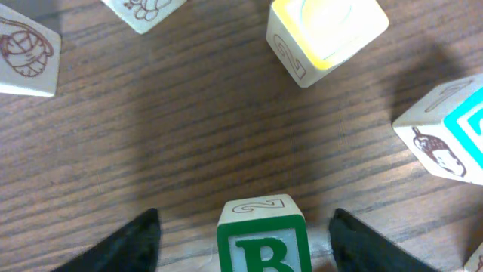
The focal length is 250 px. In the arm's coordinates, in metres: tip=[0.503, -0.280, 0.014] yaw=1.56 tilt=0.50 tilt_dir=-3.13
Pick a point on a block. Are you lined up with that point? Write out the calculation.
Block: at (262, 229)
Going straight down, the gripper lands at: (240, 223)
Offset right in the image ≈ 0.007 m
Offset up in the image ≈ 0.002 m
Image right, in the arm's axes = (cos(yaw), sin(yaw)) = (cos(1.56), sin(1.56)) = (0.011, 1.000)
Image up, in the arm's axes = (-sin(yaw), cos(yaw)) = (-1.000, 0.011)
Move = offset right × image right + offset up × image up = 0.007 × (0.011, 1.000) + 0.002 × (-1.000, 0.011) = (-0.002, 0.007) m
Target = tip + move = (0.503, -0.280) + (-0.002, 0.007) = (0.501, -0.273) m
Distance to move = √((-0.002)² + 0.007²) = 0.007 m
Lined up (within 0.02 m)? 0.007 < 0.02, so yes
